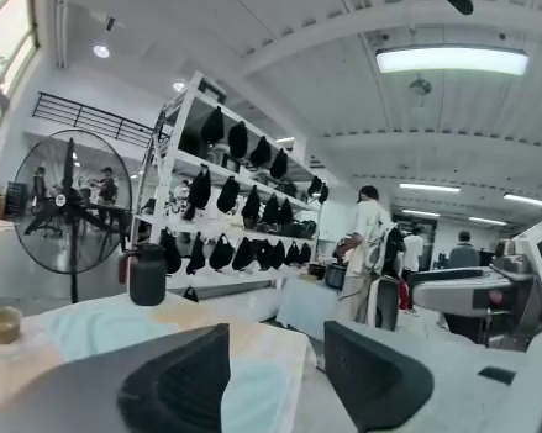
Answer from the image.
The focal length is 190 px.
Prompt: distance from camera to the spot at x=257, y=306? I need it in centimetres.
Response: about 200.7 centimetres

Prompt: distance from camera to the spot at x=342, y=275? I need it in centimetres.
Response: about 155.9 centimetres

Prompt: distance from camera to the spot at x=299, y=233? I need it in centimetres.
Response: about 229.8 centimetres

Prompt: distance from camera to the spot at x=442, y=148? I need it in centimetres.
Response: about 218.8 centimetres

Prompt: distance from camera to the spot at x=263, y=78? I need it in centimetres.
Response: about 208.9 centimetres

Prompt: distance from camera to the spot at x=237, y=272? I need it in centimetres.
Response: about 148.1 centimetres

